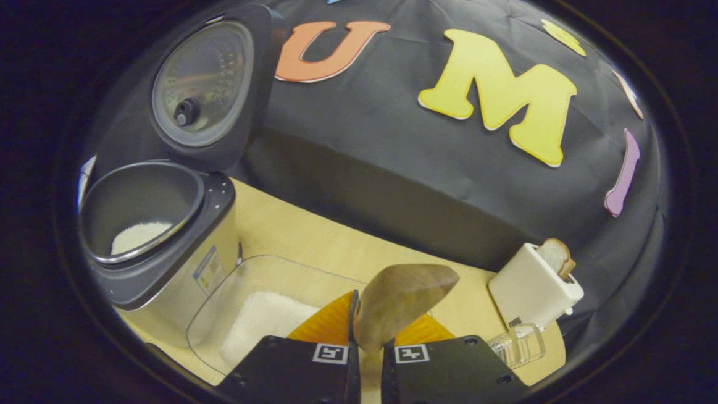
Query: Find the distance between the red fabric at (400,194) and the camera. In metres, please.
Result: not in frame
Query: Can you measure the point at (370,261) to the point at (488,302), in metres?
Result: ~0.301 metres
